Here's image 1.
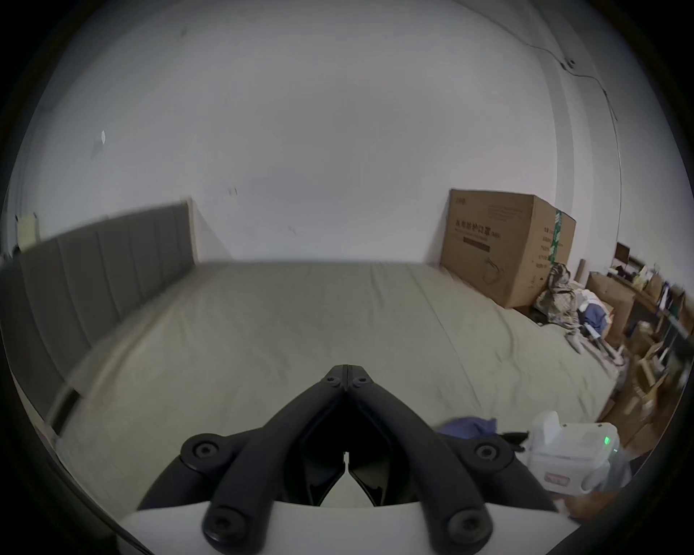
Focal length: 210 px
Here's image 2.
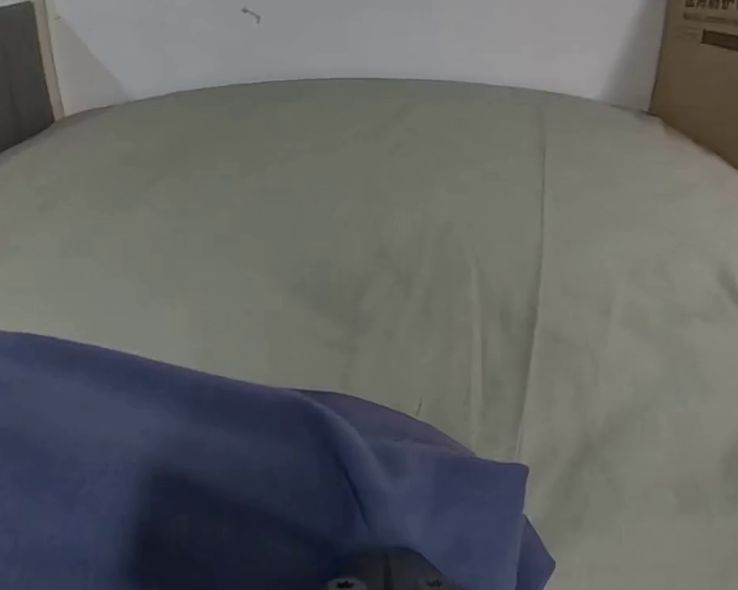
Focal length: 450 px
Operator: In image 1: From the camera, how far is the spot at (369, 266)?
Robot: About 1079 mm.
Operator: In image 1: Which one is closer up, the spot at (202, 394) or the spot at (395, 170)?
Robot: The spot at (202, 394), by the look of it.
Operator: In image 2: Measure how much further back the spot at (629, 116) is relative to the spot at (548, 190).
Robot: I'd say 437 mm.
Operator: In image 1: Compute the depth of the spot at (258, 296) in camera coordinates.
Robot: Around 681 mm.
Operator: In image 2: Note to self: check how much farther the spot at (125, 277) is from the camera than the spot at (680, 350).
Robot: Close to 64 mm.
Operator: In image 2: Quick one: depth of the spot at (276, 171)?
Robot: About 388 mm.
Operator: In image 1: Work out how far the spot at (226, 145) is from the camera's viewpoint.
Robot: 820 mm, roughly.
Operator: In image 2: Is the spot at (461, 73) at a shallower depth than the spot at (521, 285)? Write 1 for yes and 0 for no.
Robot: 0
